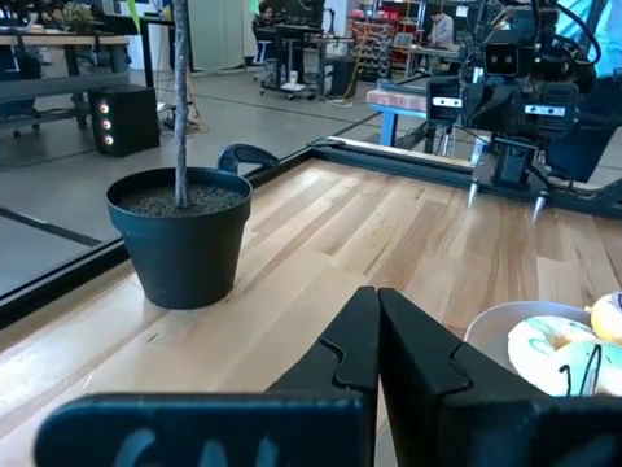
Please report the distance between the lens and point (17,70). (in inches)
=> About 113.8 inches
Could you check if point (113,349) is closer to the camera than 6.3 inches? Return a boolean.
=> False
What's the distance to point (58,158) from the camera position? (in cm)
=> About 331.8 centimeters
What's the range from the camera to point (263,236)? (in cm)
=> About 51.7 centimeters
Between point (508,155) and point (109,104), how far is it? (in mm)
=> About 3181 millimeters
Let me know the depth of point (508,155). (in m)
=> About 0.666 meters
